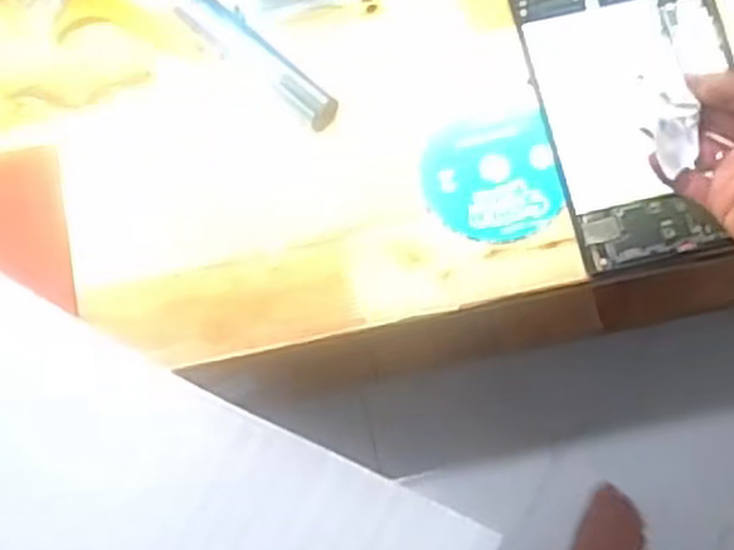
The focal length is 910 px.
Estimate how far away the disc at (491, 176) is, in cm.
70.0
